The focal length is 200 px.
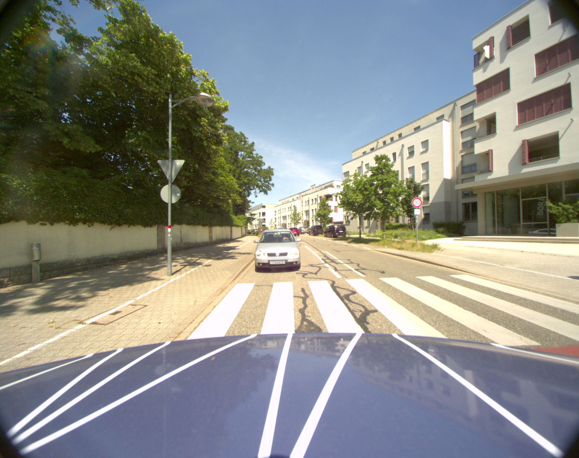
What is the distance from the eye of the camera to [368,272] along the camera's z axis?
7.04 meters

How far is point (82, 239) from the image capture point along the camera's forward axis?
6.98m

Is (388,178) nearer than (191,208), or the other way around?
(191,208)

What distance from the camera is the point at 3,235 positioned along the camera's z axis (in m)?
5.22

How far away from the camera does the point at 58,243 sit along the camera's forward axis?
6.33 metres

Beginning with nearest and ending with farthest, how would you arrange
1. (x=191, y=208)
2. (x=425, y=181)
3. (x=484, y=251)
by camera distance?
(x=484, y=251) → (x=191, y=208) → (x=425, y=181)

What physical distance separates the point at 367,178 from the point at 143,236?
14.6 m

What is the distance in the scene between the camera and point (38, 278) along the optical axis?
580 centimetres

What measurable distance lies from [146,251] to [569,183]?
25.5 meters

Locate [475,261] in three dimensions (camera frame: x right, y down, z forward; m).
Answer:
(7.28, 1.19, 8.01)

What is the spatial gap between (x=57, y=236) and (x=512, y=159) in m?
25.5

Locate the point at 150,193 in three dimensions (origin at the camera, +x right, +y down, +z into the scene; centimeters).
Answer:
(-686, -185, 998)

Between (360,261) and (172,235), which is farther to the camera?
(172,235)

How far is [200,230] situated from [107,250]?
7063mm

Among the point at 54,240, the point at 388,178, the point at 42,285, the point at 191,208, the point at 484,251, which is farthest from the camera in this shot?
the point at 388,178

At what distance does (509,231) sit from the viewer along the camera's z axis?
30.9 meters

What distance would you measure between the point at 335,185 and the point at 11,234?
52.7 metres

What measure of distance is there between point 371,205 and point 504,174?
34.4ft

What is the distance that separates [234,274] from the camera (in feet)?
23.1

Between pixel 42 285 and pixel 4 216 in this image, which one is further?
pixel 42 285

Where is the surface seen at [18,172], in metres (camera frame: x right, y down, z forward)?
(-7.58, -1.63, 5.67)

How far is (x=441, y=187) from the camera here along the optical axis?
981 inches

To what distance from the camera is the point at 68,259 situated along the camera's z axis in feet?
21.5
